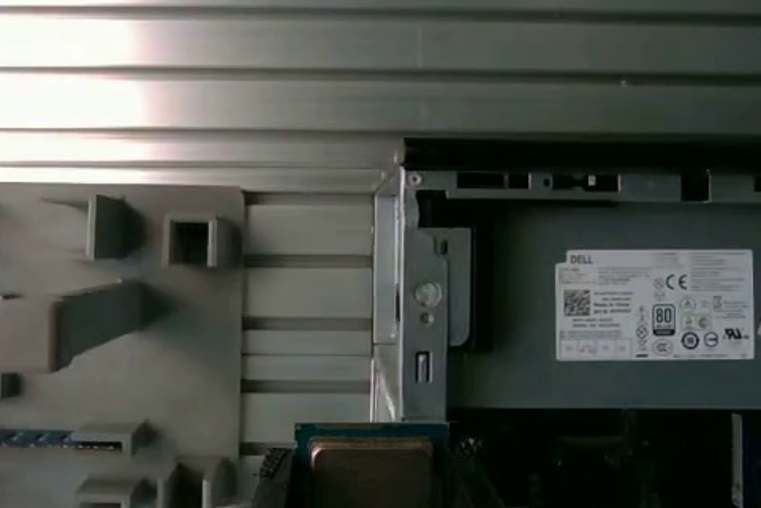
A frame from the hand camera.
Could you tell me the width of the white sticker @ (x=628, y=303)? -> around 4.2cm
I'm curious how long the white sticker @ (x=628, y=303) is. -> around 7.8cm
